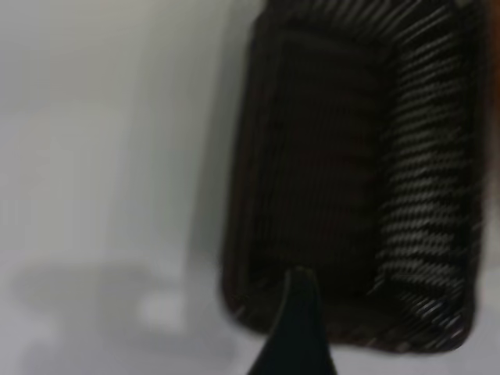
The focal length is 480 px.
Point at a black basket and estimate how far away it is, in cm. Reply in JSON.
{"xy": [352, 172], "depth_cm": 43.8}
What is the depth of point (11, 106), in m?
0.382
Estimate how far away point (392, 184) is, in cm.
43.5
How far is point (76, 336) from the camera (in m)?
0.362
